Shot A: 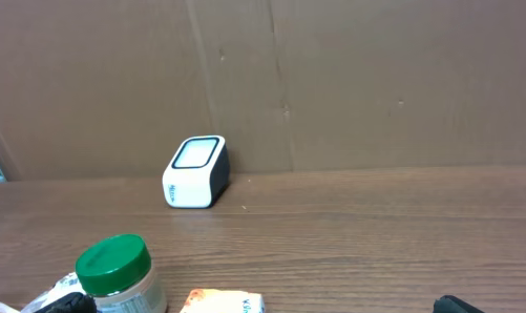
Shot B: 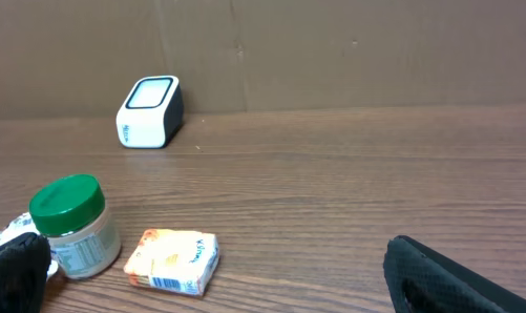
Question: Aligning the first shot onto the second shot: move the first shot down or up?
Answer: Up.

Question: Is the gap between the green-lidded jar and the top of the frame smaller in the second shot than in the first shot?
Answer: Yes.

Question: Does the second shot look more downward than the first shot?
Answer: Yes.

